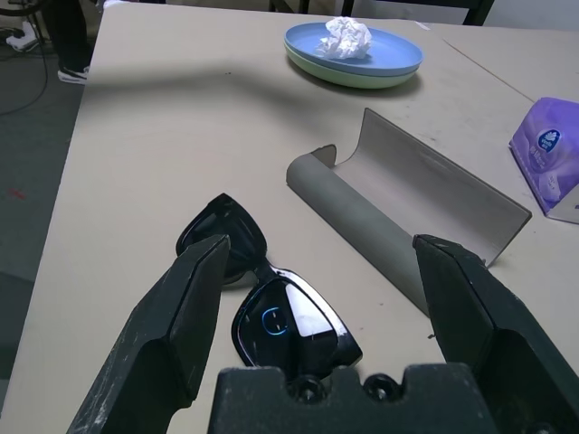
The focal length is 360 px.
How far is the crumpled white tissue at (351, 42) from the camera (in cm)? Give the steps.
True size ≈ 5.3 cm
Opposite edges: (330, 35), (367, 48)
Size in the image = √((367 − 330)² + (48 − 35)²) = 39 px
Depth = focal length × true size / size in the image = 360 × 5.3 / 39 = 48.9 cm
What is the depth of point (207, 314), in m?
0.10
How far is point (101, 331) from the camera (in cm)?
18.2
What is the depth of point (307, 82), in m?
0.44
